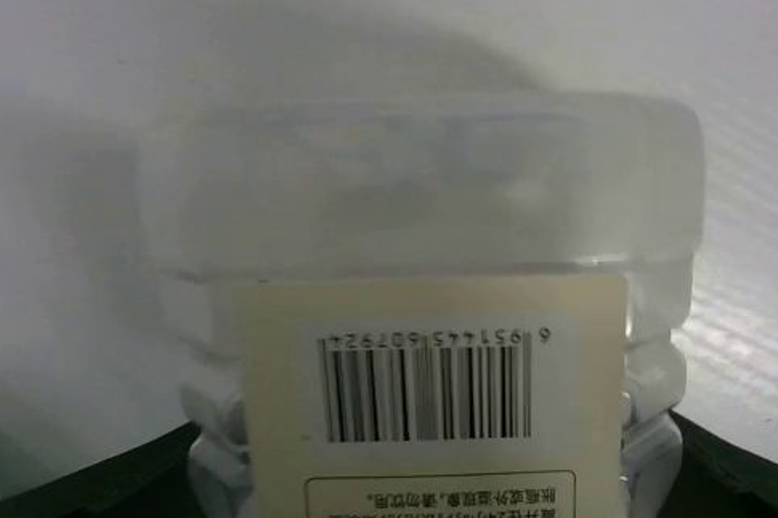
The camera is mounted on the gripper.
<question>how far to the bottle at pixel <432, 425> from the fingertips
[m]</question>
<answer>0.067 metres</answer>
